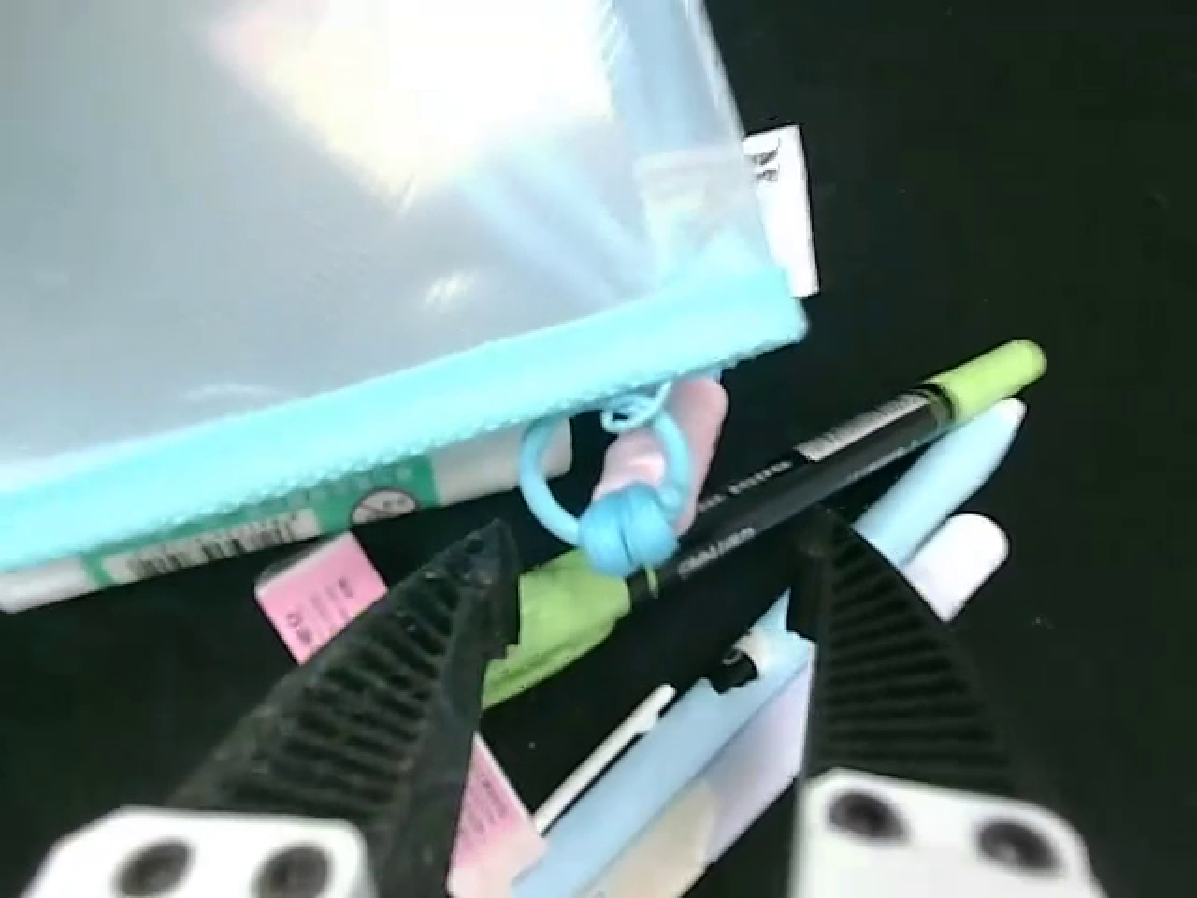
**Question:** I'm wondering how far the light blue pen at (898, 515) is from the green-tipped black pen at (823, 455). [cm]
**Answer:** 2.3 cm

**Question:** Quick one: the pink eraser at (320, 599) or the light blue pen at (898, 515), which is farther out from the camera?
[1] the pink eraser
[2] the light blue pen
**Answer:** 2

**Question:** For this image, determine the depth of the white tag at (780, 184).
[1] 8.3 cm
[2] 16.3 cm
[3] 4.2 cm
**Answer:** 2

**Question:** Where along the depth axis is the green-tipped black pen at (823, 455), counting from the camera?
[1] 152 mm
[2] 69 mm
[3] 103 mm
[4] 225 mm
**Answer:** 1

